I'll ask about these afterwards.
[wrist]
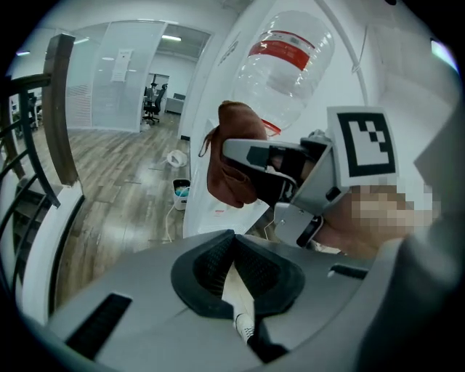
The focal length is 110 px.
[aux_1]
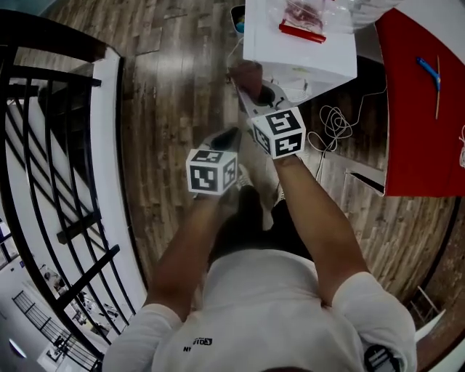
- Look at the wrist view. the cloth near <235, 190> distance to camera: 148 mm.
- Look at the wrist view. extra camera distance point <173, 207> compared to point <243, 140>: 804 mm.
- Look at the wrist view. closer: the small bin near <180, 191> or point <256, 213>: Point <256, 213>.
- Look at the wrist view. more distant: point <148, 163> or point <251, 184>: Point <148, 163>.
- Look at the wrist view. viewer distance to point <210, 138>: 153 mm.
